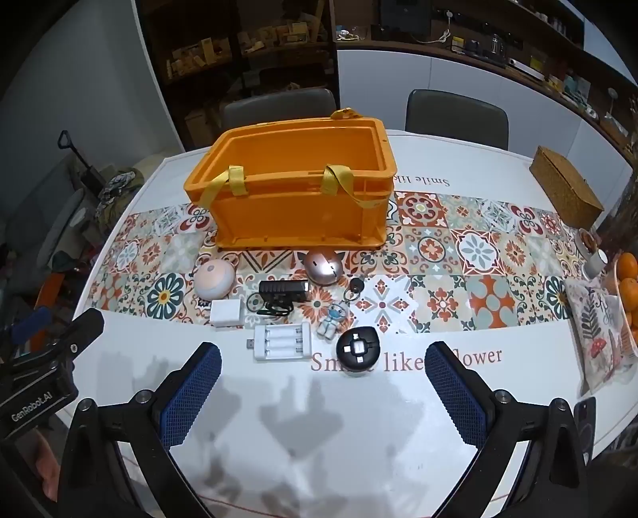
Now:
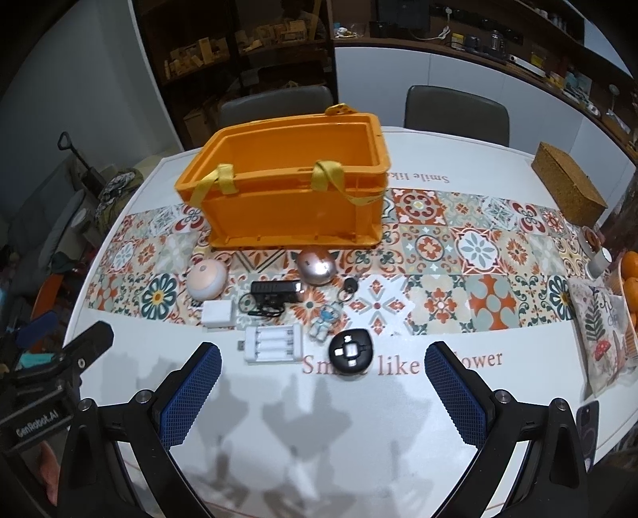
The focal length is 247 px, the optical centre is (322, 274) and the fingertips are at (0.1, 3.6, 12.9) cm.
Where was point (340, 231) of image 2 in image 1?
[346, 233]
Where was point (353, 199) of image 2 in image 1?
[361, 202]
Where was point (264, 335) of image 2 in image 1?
[274, 333]
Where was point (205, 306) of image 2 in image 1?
[213, 305]
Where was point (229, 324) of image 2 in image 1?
[238, 323]
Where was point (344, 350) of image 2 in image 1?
[352, 348]
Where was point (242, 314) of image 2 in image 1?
[250, 314]
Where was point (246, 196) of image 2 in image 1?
[256, 197]
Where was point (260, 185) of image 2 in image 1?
[271, 187]
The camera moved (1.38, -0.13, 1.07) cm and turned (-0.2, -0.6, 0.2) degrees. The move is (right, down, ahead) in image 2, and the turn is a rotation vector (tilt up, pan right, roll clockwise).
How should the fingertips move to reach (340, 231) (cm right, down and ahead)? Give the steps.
Same point in image 1: (346, 233)
Lens distortion: small
Corrected for the turn = (346, 233) rotated by (0.2, 0.6, -0.2) degrees = (348, 232)
Parallax in x = 348 - 340 = 8 px, too small to triangulate
Depth by eye ≈ 37.0 cm
Right of the camera = (x - centre x) * depth / focal length = (340 - 322) * 37.0 / 247 = 2.7 cm
Down from the camera = (y - centre y) * depth / focal length = (231 - 274) * 37.0 / 247 = -6.4 cm
From the fingertips = (right, down, depth) - fingertips = (2.7, -6.4, 37.0) - (0.1, 3.6, 12.9) = (2.6, -10.0, 24.1) cm
Between the fingers? no
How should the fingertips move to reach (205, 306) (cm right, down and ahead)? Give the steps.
Same point in image 1: (213, 305)
Lens distortion: too large to triangulate
Depth by eye ≈ 32.2 cm
Right of the camera ≈ -16.7 cm
Down from the camera ≈ 4.6 cm
From the fingertips = (right, down, depth) - fingertips = (-16.7, 4.6, 32.2) - (0.1, 3.6, 12.9) = (-16.8, 1.0, 19.3) cm
Between the fingers? no
